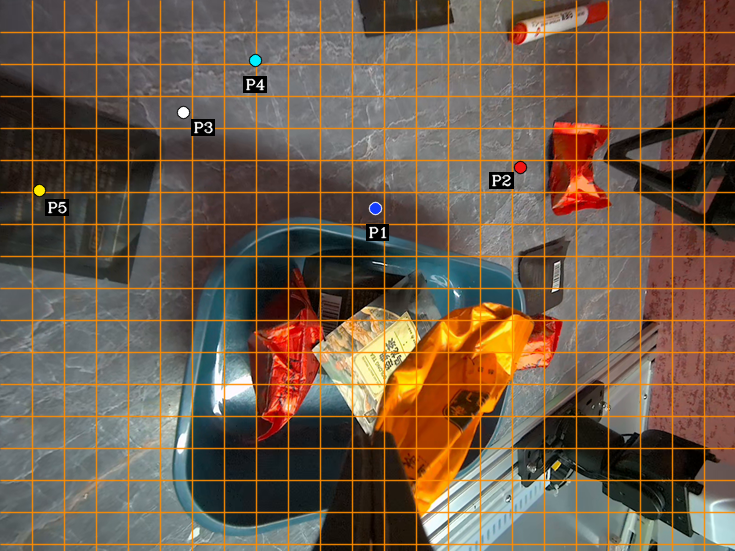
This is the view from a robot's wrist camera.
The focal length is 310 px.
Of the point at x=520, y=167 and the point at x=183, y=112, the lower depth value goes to the point at x=183, y=112.
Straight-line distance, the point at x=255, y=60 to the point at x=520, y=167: 10.5 inches.
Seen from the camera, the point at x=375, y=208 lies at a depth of 9.7 inches.
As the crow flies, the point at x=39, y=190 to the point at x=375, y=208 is 7.6 inches.
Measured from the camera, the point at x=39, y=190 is 6.1 inches away.
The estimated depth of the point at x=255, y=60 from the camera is 7.4 inches.
